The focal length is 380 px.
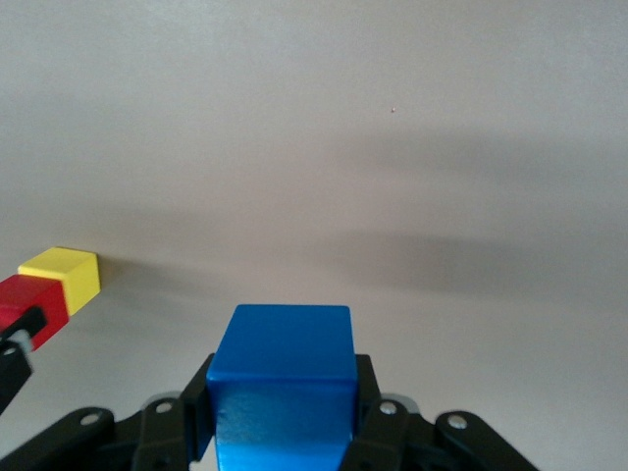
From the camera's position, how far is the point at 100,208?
1.270 ft

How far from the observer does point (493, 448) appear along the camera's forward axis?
9.6 cm

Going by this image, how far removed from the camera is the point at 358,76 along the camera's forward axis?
318mm

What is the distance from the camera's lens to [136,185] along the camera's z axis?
37.4cm

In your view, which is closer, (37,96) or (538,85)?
(538,85)

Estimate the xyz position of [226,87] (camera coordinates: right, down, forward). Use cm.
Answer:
(-7.9, -13.1, 33.1)

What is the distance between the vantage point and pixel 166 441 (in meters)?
0.10

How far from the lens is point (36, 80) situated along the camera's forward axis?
0.34 metres

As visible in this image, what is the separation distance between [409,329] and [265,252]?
176 millimetres

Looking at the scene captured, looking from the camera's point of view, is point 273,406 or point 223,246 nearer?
point 273,406

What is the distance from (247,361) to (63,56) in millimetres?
349

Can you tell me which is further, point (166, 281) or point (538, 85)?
point (166, 281)

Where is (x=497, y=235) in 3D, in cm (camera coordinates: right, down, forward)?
(17.3, -0.1, 36.1)

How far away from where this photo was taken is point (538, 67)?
30.3 centimetres

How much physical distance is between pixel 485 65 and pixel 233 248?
0.28 meters

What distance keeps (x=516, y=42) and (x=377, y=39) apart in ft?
0.36

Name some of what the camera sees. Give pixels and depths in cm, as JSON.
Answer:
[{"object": "red cube", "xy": [30, 299], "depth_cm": 33.2}, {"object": "bright blue cube", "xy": [282, 379], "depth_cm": 12.4}, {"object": "yellow cube", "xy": [64, 272], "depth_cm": 36.8}]

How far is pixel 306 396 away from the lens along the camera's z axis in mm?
123
